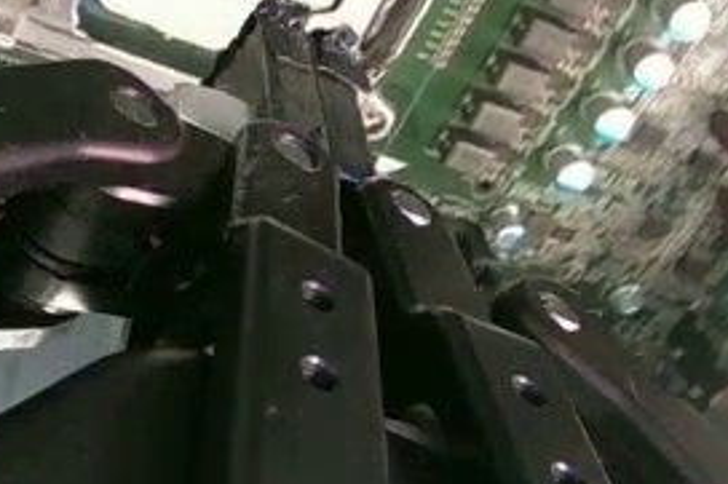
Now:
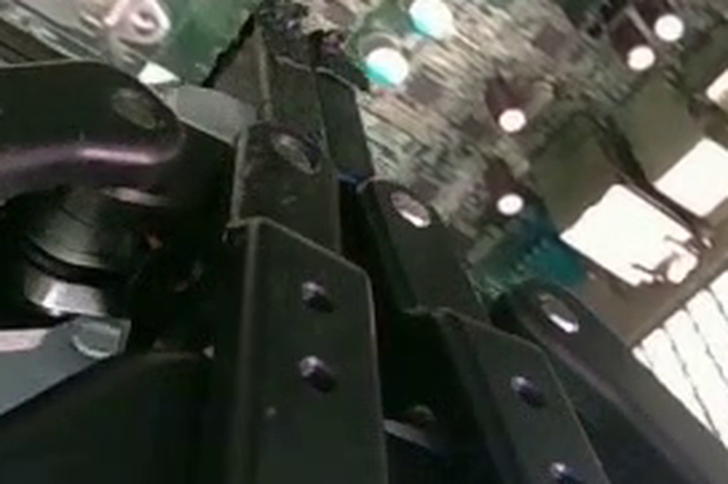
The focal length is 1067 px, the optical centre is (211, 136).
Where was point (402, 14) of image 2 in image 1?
[620, 71]
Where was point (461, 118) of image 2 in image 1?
[688, 155]
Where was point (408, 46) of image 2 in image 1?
[629, 100]
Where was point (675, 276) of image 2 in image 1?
out of view
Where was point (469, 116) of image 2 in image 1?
[695, 151]
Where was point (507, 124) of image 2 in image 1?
out of view
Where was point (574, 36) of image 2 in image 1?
out of view
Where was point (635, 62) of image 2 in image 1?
out of view
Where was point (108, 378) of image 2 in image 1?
on the gripper
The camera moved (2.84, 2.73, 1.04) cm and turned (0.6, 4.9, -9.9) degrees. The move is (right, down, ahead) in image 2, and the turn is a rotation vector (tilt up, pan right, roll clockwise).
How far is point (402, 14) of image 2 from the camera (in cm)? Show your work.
In image 1: (620, 71)
Lens distortion: small
With the camera's turn undone = (620, 71) rotated by (-0.6, -4.9, 9.9) degrees = (523, 145)
Shift in y = 145 - 14 = 131 px
Pixels from centre = 145 - 136 = 9 px
Depth = (focal length * move down - pixels from centre * move ahead) / shift = (1067 * 2.73 - 9 * 1.04) / 131 = (2912.91 - 9.36) / 131 = 2903.55 / 131 = 22.2 cm
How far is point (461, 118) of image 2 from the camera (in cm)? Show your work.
In image 1: (688, 155)
Lens distortion: small
With the camera's turn undone = (688, 155) rotated by (-0.6, -4.9, 9.9) degrees = (572, 237)
Shift in y = 237 - 118 = 119 px
Pixels from centre = 237 - 136 = 101 px
Depth = (focal length * move down - pixels from centre * move ahead) / shift = (1067 * 2.73 - 101 * 1.04) / 119 = (2912.91 - 105.04) / 119 = 2807.87 / 119 = 23.6 cm
